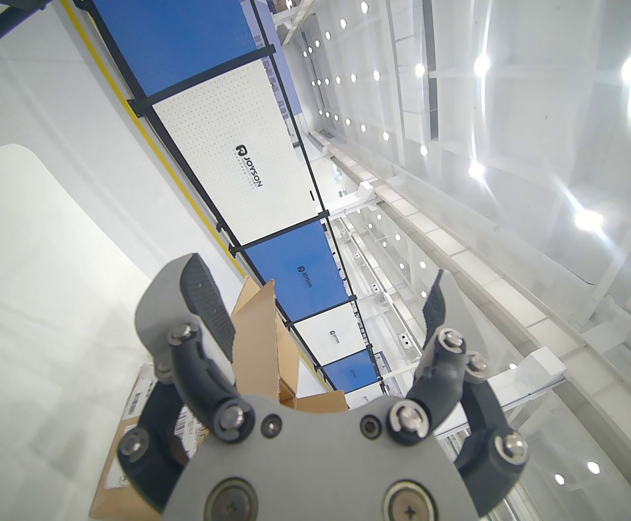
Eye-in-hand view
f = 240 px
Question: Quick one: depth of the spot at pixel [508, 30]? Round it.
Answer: About 3.9 metres.

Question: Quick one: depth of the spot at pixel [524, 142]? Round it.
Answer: About 4.6 metres.

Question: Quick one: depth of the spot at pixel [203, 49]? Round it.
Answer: About 1.7 metres.

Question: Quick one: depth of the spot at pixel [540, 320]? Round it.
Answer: About 5.2 metres.

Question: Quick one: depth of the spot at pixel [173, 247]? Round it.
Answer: About 1.7 metres.

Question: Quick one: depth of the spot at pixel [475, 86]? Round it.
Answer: About 5.0 metres.

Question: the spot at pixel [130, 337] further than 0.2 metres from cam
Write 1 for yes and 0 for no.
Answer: 1

